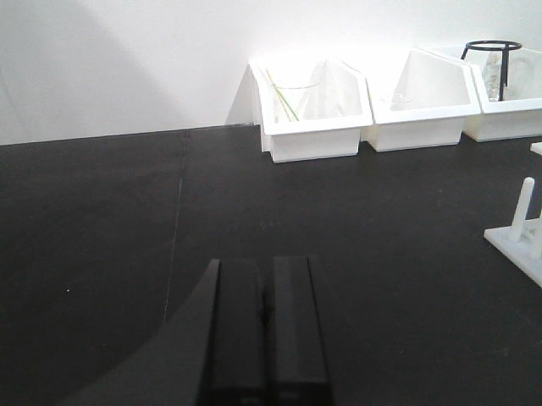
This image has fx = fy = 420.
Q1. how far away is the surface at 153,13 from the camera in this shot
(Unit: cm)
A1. 71.6 centimeters

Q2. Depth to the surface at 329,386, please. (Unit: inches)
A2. 2.7 inches

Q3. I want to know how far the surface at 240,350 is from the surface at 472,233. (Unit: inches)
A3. 16.6 inches

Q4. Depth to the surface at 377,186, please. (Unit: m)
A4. 0.544 meters

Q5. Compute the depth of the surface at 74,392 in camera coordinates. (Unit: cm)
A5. 29.5 centimeters

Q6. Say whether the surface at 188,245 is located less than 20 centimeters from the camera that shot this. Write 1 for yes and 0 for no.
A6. 0

